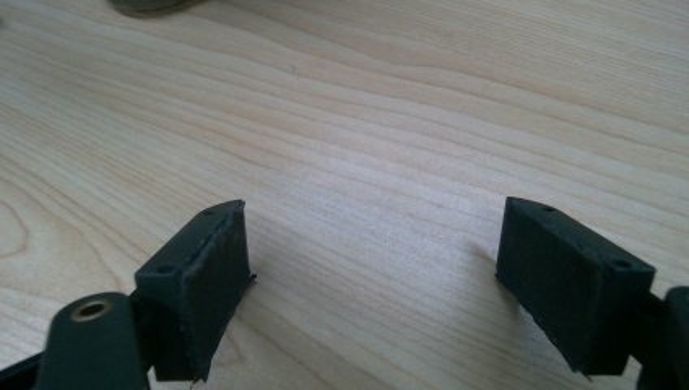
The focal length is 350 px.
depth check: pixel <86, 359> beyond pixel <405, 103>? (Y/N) N
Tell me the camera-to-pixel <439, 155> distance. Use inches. 4.9 inches
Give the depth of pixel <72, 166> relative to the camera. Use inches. 4.8 inches
